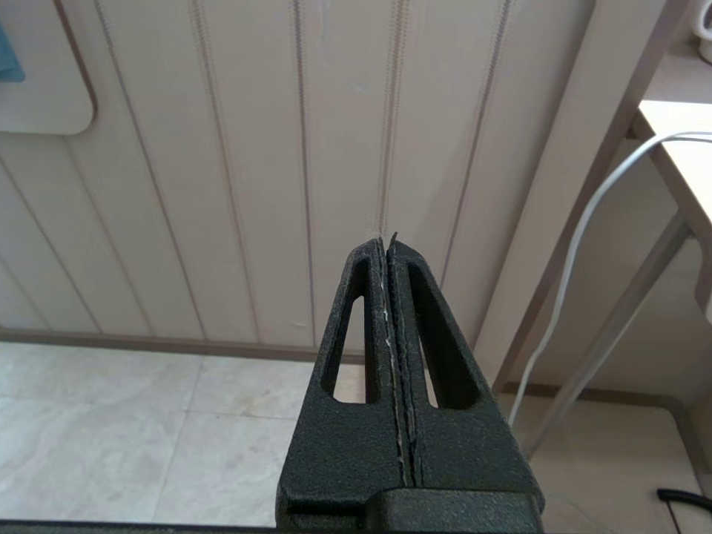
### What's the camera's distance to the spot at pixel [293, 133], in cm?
About 66.8 centimetres

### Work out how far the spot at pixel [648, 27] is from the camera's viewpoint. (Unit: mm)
About 392 millimetres

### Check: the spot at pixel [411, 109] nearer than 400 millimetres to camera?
No

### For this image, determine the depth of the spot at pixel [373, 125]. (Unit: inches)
About 25.8 inches

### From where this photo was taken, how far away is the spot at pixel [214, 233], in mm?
About 805 millimetres

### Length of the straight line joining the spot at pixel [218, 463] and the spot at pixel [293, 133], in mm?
About 606 millimetres

